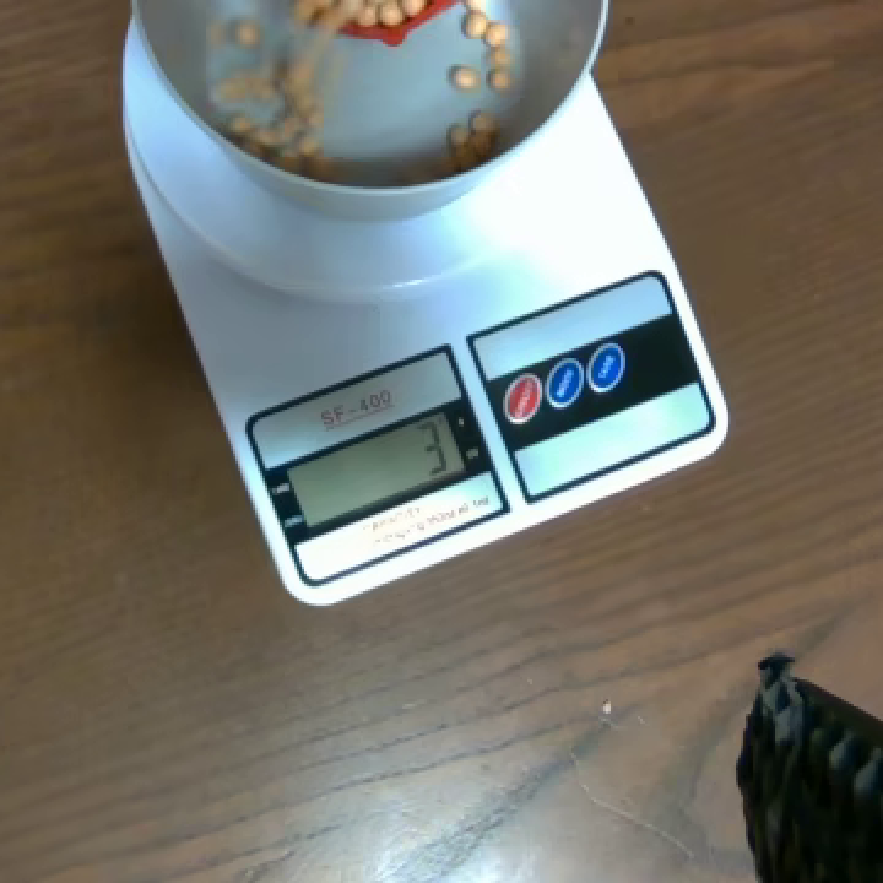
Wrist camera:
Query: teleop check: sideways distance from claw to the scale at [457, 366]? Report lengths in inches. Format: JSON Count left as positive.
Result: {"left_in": -1.1}
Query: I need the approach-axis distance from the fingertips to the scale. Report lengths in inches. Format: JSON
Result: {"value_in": 6.4}
